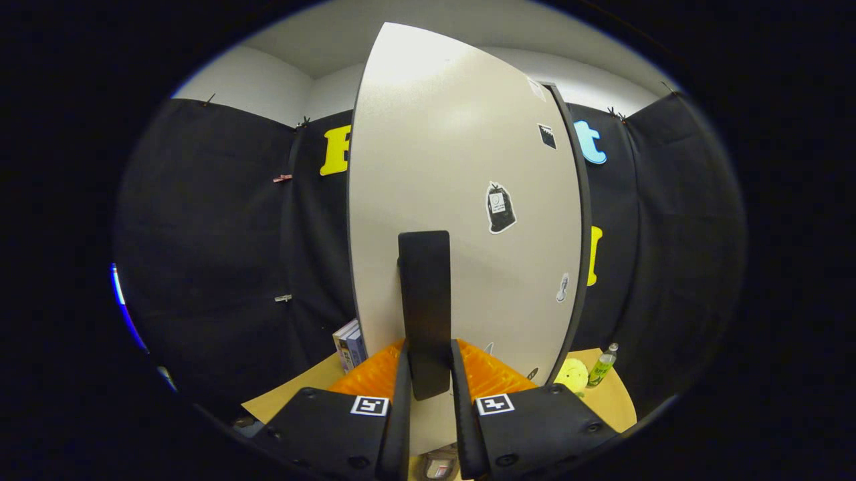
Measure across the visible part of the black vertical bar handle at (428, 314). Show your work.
True size ≈ 2.8 cm
Edge pixels: (403, 316), (451, 314)
Size in pixels = sqrt((451 - 403)^2 + (316 - 314)^2) = 48 px
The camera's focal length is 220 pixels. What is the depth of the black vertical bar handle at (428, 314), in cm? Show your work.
Distance from the camera = focal length * true size / size in pixels = 220 * 2.8 / 48 = 12.8 cm
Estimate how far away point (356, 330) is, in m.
0.581
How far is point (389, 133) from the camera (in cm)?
13.5
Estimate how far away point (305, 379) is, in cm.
53.1
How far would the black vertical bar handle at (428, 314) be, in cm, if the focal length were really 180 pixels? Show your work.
Distance from the camera = focal length * true size / size in pixels = 180 * 2.8 / 48 = 10.5 cm
